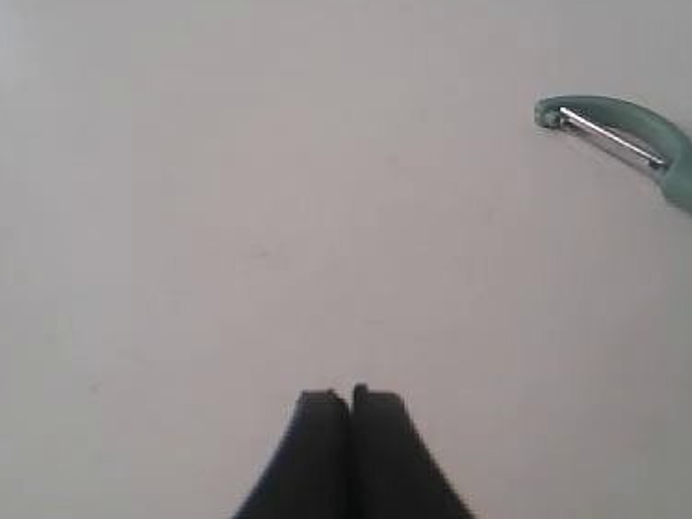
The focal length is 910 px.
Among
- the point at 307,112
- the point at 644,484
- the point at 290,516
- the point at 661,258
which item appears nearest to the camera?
the point at 290,516

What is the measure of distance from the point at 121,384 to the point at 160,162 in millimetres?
116

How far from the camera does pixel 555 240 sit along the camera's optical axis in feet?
1.098

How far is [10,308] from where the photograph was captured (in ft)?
1.031

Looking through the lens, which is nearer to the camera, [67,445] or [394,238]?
[67,445]

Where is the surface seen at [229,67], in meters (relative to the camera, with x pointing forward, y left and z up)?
(0.428, 0.055, 0.091)

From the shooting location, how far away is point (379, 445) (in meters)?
0.102

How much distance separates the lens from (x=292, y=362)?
29.4 cm

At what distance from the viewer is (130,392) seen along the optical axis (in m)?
0.287

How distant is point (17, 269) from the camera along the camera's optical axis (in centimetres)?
32.8

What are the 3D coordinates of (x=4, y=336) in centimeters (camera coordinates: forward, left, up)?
(30.5, 11.3, -2.5)

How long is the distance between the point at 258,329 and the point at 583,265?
117 mm

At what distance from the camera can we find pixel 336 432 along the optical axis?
10.4 cm

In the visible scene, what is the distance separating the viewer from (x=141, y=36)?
0.452m

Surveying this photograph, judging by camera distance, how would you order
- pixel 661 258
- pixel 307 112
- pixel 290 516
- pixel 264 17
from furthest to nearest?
pixel 264 17 → pixel 307 112 → pixel 661 258 → pixel 290 516

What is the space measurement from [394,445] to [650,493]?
0.180 meters

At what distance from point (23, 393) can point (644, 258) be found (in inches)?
8.46

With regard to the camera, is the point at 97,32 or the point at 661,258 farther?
the point at 97,32

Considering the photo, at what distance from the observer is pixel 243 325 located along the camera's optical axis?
307mm

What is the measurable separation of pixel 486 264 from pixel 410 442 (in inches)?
9.06

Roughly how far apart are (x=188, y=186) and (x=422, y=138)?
0.100 m

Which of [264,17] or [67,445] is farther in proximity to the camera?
[264,17]

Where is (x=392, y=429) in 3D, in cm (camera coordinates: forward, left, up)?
(10.9, -0.5, -2.0)
